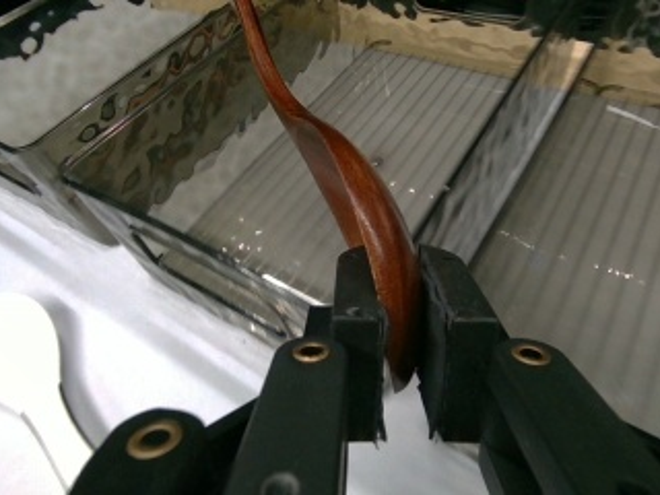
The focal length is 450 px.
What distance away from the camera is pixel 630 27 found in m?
0.251

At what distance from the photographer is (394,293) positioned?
0.273 feet

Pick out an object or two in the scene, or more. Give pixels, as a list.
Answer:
- reddish-brown wooden spoon (351, 194)

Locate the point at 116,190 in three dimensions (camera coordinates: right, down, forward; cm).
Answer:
(-10.3, -2.7, 22.1)

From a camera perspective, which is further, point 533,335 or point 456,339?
point 533,335

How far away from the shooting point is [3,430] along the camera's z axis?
0.701 feet

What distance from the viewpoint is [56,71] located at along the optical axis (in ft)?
1.152

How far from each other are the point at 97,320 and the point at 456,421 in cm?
22.1

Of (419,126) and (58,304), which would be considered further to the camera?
(419,126)

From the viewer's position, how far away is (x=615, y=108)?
0.267m

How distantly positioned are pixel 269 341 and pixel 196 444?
0.489 ft

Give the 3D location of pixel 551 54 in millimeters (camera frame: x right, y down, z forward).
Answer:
(113, -99, 223)

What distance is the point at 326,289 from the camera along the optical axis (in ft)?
0.740

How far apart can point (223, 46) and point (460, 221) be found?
160 mm

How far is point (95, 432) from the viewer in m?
0.204

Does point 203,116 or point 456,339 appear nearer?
point 456,339

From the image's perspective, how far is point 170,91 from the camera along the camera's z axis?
0.227m

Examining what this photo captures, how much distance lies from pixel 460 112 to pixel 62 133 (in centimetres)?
22.8
